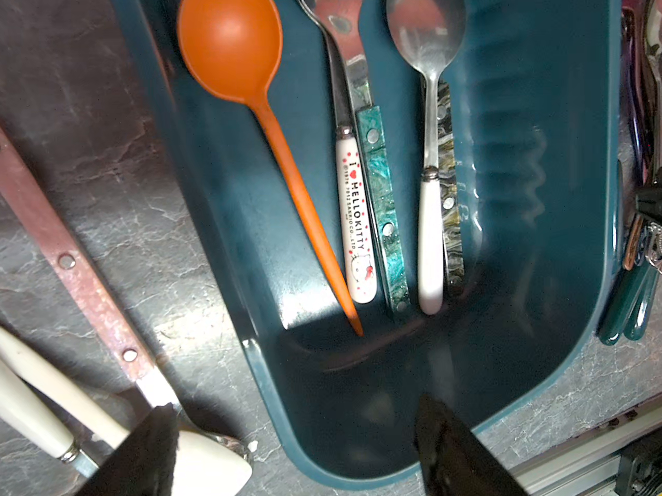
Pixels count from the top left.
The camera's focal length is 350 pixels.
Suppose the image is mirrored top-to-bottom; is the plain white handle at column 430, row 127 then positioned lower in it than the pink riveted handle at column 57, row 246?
Yes

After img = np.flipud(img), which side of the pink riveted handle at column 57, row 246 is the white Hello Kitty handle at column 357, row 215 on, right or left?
Right

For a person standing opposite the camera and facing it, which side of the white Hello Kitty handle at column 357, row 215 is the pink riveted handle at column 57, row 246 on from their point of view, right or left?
Right

